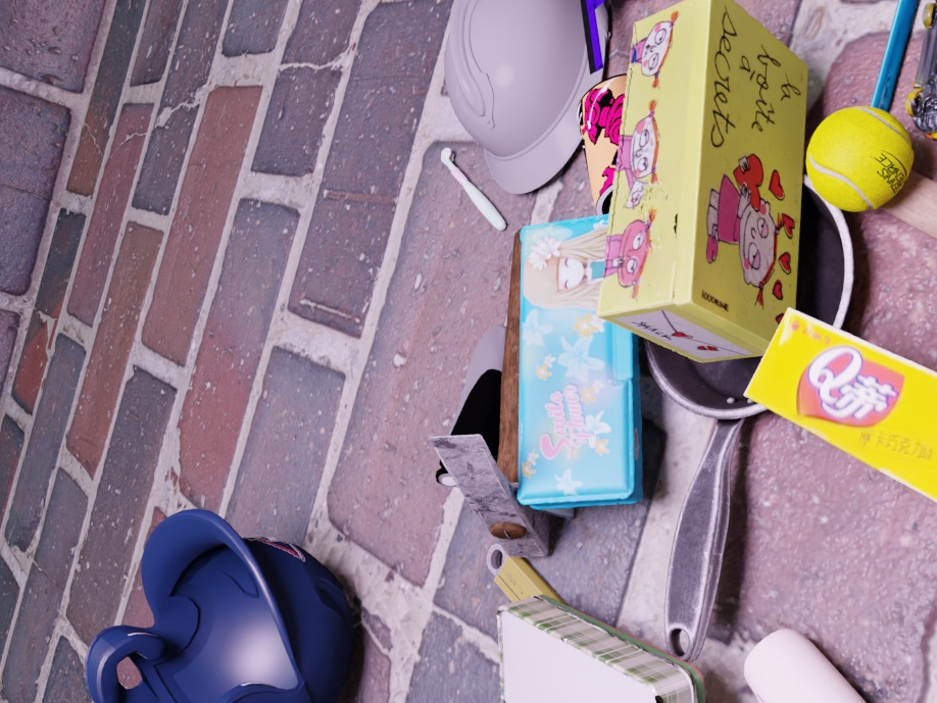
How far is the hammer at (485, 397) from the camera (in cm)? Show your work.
Edges: (514, 241), (549, 552)
True span across the line of sight: about 26.1 cm
Span in pixels = sqrt((549 - 514)^2 + (552 - 241)^2) = 313 px
Focal length: about 940 px
Distance = focal length * true span / span in pixels = 940 * 26.1 / 313 = 78.4 cm
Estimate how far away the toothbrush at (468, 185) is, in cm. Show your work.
Edges: (441, 149), (504, 231)
True span across the line of sight: about 10.7 cm
Span in pixels = sqrt((504 - 441)^2 + (231 - 149)^2) = 103 px
Distance = focal length * true span / span in pixels = 940 * 10.7 / 103 = 97.7 cm
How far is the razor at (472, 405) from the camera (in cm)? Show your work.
Edges: (500, 326), (453, 486)
True span across the line of sight: about 15.6 cm
Span in pixels = sqrt((500 - 453)^2 + (486 - 326)^2) = 167 px
Distance = focal length * true span / span in pixels = 940 * 15.6 / 167 = 87.8 cm
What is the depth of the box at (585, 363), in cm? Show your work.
Edges: (580, 218), (580, 507)
True span across the line of sight: about 23.6 cm
Span in pixels = 507 - 218 = 289 px
Distance = focal length * true span / span in pixels = 940 * 23.6 / 289 = 76.8 cm
